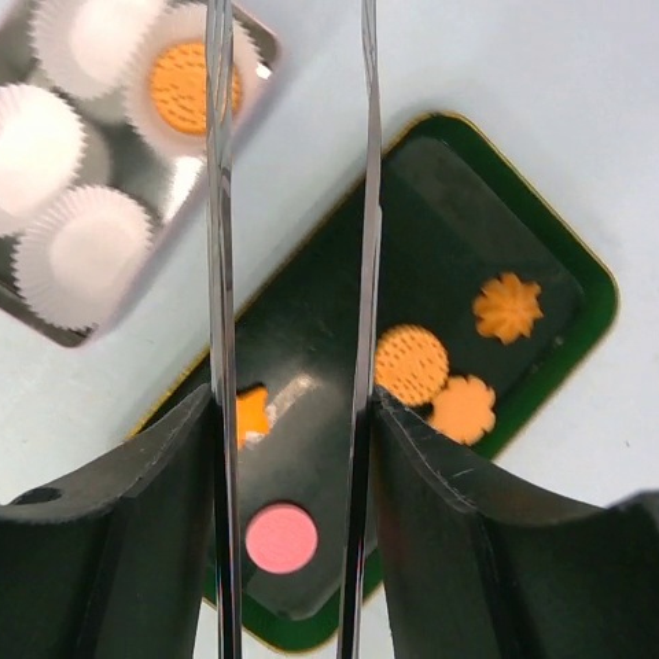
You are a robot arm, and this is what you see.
<question>distance camera the flower
A rough figure will do.</question>
<answer>33 centimeters</answer>
<question>distance camera the star
A rough figure will do.</question>
<answer>33 centimeters</answer>
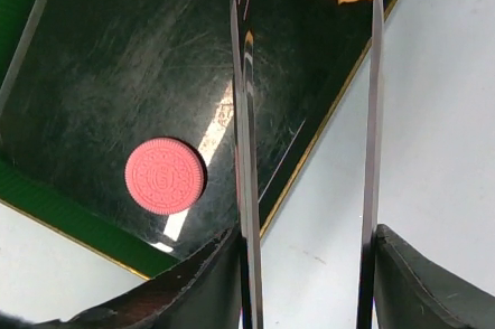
<question>distance camera the pink cookie
A rough figure will do.</question>
<answer>25 centimeters</answer>
